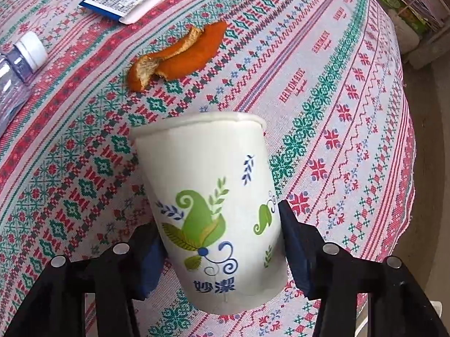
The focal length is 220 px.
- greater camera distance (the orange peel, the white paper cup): the orange peel
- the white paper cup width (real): 5.0 centimetres
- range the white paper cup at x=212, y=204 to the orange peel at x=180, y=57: 10.7 centimetres
